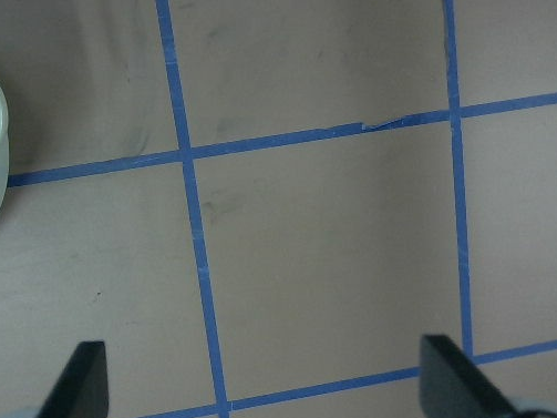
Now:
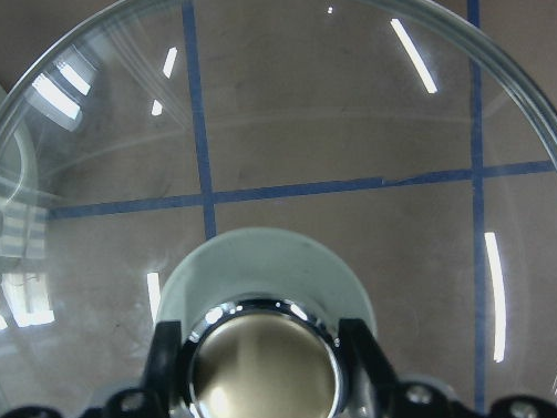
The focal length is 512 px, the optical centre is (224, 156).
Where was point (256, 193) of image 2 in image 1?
[236, 146]
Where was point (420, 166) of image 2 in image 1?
[398, 110]
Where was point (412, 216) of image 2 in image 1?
[393, 161]
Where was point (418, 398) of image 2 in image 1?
on the gripper
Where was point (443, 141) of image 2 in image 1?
[420, 82]
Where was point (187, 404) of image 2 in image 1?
moved
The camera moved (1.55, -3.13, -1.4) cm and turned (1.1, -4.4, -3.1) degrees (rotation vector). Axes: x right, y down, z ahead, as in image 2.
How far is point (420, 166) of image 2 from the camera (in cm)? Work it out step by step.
Same point in image 1: (398, 110)
Lens distortion: small
Corrected for the turn = (398, 110) rotated by (-1.1, 4.4, 3.1) degrees = (445, 129)
Parallax in y = 129 − 166 = -37 px
Pixels from centre = 129 − 156 = -27 px
Depth = (focal length × move down − pixels from centre × move ahead) / parallax = (512 × (-3.13) − (-27) × (-1.4)) / (-37) = (-1602.56 − 37.8) / (-37) = -1640.36 / (-37) = 44.3 cm
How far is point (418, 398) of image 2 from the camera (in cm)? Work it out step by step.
Same point in image 1: it moves with the camera, so can't triangulate
Depth ≈ 10.8 cm
